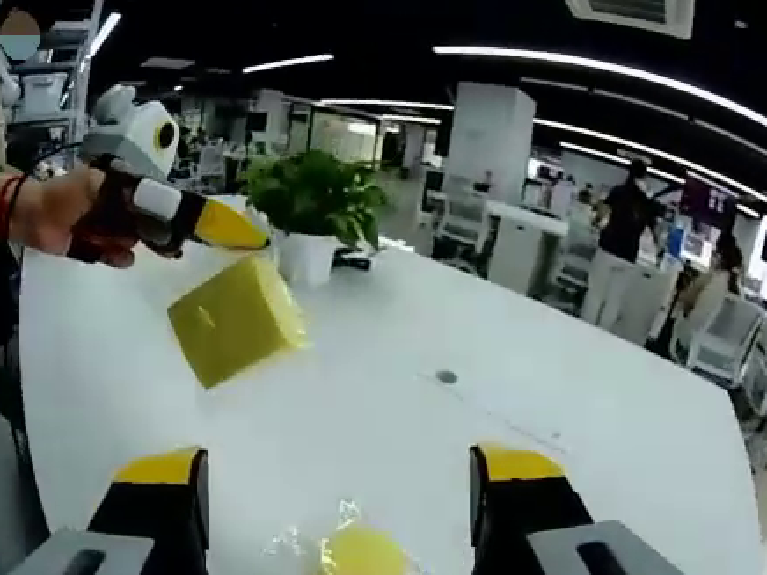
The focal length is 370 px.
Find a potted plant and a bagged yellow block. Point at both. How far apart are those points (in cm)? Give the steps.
Potted plant: at (322, 199), depth ~ 79.9 cm
Bagged yellow block: at (240, 317), depth ~ 24.8 cm
Gap in the image plane ~ 21.9 cm
Depth gap = 79.9 - 24.8 = 55.1 cm
Straight-line distance = sqrt(gap in the image plane**2 + depth gap**2) = sqrt(21.9**2 + 55.1**2) = 59.3 cm
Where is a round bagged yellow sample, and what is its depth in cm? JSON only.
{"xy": [361, 568], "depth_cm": 24.5}
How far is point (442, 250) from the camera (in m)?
3.582
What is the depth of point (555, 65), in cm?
374.2
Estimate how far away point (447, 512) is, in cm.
34.6
